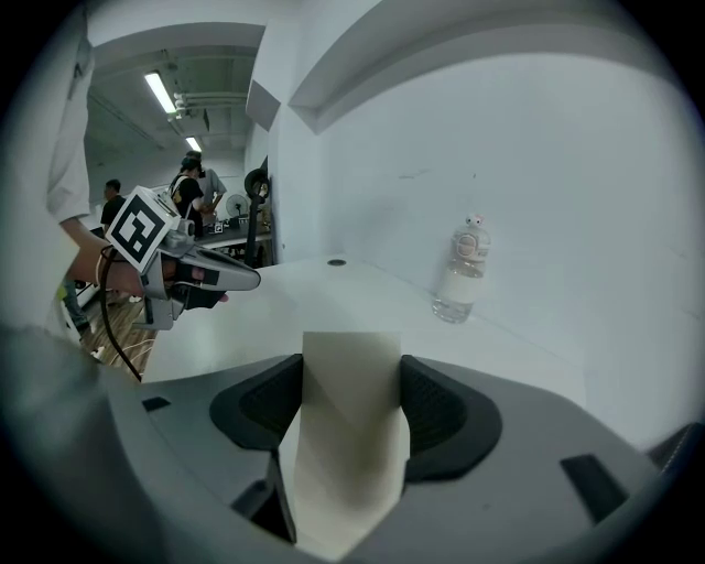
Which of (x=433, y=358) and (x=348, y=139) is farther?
(x=348, y=139)

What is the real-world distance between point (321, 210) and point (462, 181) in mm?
634

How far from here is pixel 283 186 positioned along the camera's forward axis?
0.668 m

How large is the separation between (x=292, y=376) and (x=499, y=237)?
0.359 meters

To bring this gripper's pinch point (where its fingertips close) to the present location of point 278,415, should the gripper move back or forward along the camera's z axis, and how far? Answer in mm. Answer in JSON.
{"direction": "back", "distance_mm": 45}

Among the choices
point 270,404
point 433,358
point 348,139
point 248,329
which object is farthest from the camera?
point 348,139

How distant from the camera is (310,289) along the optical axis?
1.314 ft

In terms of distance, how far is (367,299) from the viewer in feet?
1.215

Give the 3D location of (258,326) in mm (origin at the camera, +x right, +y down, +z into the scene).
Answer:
(-173, 85, 272)

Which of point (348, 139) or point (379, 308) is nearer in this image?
point (379, 308)

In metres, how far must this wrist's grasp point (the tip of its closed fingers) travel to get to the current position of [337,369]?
0.020

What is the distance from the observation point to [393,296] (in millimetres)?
381

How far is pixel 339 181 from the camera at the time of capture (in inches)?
22.90

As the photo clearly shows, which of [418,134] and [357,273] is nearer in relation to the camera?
[418,134]

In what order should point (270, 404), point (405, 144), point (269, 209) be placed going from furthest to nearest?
point (269, 209)
point (405, 144)
point (270, 404)

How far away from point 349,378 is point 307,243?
2.701 feet

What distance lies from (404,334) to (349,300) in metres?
0.143

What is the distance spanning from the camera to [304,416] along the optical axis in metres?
0.080

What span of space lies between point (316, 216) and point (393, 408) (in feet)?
2.792

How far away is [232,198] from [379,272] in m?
5.279

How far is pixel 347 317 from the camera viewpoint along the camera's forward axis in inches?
12.22

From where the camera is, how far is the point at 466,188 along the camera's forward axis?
260 millimetres

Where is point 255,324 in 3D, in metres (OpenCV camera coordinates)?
(-0.183, 0.082, 0.277)

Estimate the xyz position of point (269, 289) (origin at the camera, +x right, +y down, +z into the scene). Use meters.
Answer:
(-0.212, 0.023, 0.391)

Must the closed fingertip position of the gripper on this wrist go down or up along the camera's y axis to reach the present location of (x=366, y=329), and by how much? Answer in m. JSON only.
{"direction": "down", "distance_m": 0.034}

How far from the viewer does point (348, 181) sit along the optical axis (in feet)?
1.781

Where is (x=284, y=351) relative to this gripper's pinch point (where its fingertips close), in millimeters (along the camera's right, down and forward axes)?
(-98, 56, 123)
